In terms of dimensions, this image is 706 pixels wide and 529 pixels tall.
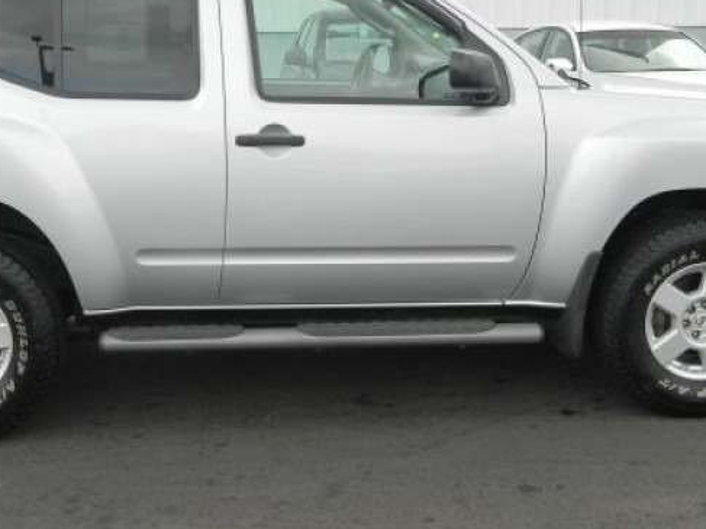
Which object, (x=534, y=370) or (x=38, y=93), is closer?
(x=38, y=93)

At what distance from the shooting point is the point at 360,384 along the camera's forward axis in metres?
4.79

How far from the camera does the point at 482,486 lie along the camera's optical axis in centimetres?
374

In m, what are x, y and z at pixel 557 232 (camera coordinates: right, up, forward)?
(0.77, 0.12, 4.17)

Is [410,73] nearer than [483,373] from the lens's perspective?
Yes

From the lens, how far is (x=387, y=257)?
13.5 feet

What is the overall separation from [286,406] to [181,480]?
2.74 feet

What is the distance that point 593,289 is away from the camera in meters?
4.40

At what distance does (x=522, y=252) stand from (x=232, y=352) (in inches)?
67.3

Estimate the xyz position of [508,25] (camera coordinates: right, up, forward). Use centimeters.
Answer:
(202, 313, 1416)

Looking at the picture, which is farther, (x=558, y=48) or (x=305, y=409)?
(x=558, y=48)

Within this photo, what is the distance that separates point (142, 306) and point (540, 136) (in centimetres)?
164

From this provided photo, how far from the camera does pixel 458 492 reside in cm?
370

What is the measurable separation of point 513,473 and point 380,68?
1.57 meters

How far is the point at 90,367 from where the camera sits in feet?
16.5

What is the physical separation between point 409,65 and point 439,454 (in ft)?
4.82

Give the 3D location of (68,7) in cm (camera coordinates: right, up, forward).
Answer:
(-106, 96, 393)

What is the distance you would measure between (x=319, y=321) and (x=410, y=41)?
114 cm

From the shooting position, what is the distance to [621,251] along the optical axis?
439cm

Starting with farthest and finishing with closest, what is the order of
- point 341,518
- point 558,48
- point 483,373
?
point 558,48 → point 483,373 → point 341,518

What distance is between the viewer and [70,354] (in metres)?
5.19

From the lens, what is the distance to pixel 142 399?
180 inches

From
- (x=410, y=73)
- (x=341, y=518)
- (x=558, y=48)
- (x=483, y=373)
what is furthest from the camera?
(x=558, y=48)
